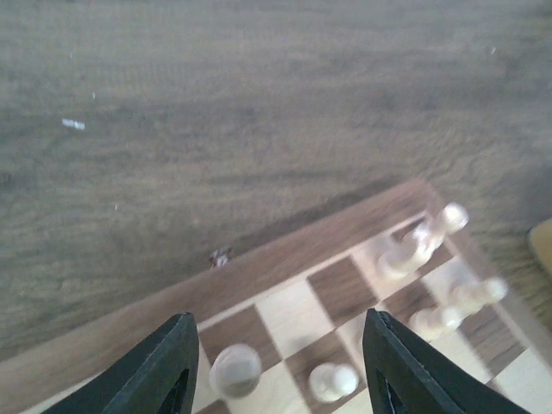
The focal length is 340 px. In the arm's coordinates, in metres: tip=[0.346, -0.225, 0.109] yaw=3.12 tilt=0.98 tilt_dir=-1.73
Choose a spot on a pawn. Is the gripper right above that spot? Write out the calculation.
Pawn: at (332, 381)
Where the gripper would land: (251, 361)
Gap right in the picture ≈ 0.030 m
Gap up in the picture ≈ -0.009 m
Picture right, in the arm's axes = (cos(yaw), sin(yaw)) = (cos(3.12), sin(3.12)) = (-1.000, 0.022)
Picture up, in the arm's axes = (-sin(yaw), cos(yaw)) = (-0.022, -1.000)
Move = gap right × picture right + gap up × picture up = 0.030 × (-1.000, 0.022) + (-0.009) × (-0.022, -1.000) = (-0.030, 0.010) m
Target = tip + move = (0.346, -0.225) + (-0.030, 0.010) = (0.316, -0.215) m
Length of the move = √((-0.030)² + 0.010²) = 0.032 m
Lined up (within 0.02 m)? 0.032 ≥ 0.02, so no
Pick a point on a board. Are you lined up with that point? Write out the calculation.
Board: at (294, 297)
Where the gripper would land: (251, 361)
Gap right in the picture ≈ 0.021 m
Gap up in the picture ≈ 0.030 m
Picture right, in the arm's axes = (cos(yaw), sin(yaw)) = (cos(3.12), sin(3.12)) = (-1.000, 0.022)
Picture up, in the arm's axes = (-sin(yaw), cos(yaw)) = (-0.022, -1.000)
Move = gap right × picture right + gap up × picture up = 0.021 × (-1.000, 0.022) + 0.030 × (-0.022, -1.000) = (-0.022, -0.030) m
Target = tip + move = (0.346, -0.225) + (-0.022, -0.030) = (0.324, -0.255) m
Length of the move = √((-0.022)² + (-0.030)²) = 0.037 m
Lined up (within 0.02 m)? 0.037 ≥ 0.02, so no
